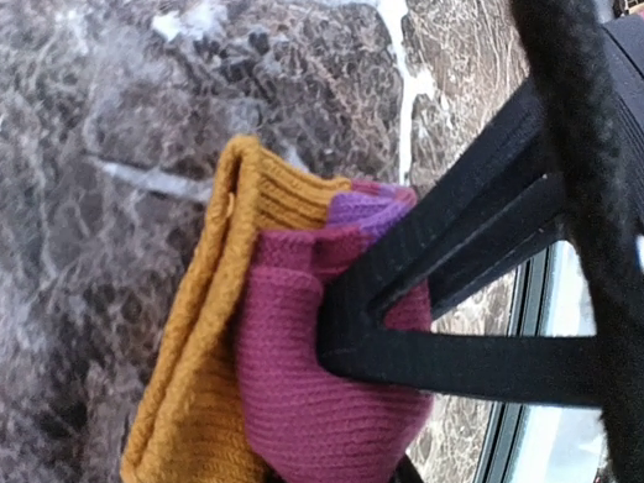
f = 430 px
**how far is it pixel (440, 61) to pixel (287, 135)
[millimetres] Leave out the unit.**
76

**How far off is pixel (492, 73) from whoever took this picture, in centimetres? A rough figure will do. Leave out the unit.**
17

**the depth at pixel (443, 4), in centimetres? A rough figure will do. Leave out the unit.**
14

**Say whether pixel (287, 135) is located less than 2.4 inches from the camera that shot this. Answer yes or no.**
No

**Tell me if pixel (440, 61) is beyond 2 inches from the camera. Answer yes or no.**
Yes

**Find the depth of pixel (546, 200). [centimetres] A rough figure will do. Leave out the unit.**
7

